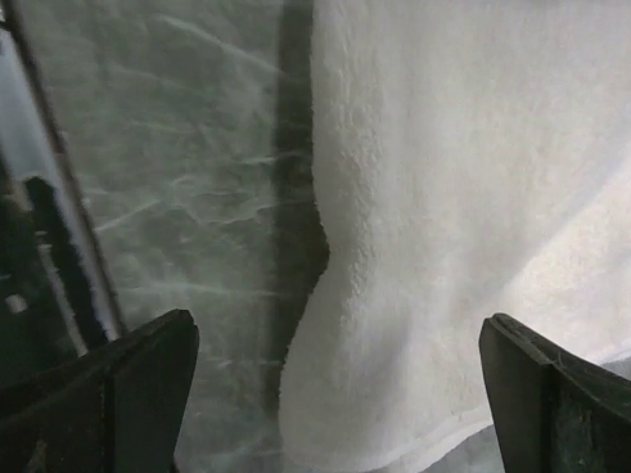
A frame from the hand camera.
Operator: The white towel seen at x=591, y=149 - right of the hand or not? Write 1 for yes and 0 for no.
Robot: 1
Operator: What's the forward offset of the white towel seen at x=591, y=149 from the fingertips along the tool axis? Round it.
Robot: 6cm.
